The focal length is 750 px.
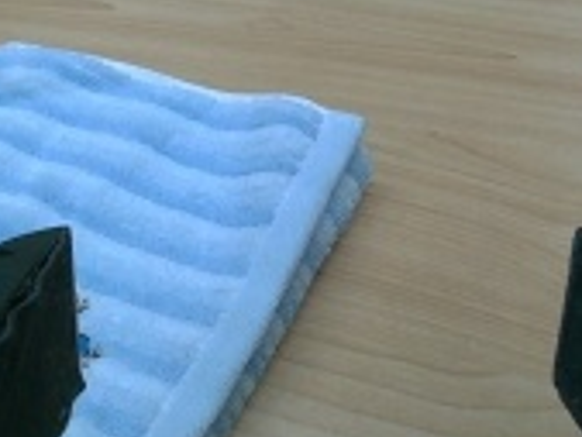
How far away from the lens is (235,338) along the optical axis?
0.621ft

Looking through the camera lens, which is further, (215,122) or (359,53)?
(359,53)

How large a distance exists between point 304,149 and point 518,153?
0.082 meters

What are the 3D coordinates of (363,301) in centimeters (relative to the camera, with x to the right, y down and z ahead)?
(2.1, 2.4, 21.9)

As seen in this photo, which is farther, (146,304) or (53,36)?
(53,36)

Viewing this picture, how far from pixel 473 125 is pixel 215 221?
0.355 ft

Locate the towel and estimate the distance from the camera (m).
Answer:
(142, 225), 0.223 m

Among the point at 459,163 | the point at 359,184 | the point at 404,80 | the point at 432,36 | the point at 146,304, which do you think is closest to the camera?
the point at 146,304

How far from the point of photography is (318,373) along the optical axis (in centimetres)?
20.1

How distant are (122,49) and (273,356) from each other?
0.167 m

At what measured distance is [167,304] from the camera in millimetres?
202

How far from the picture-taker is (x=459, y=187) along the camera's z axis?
252 millimetres

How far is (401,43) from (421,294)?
13.2cm

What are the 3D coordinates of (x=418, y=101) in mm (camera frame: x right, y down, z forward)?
(48, -44, 285)

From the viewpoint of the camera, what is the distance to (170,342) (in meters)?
0.192

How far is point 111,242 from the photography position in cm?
21.8

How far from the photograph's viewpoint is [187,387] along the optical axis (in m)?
0.181

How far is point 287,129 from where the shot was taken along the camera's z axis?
23.3 centimetres
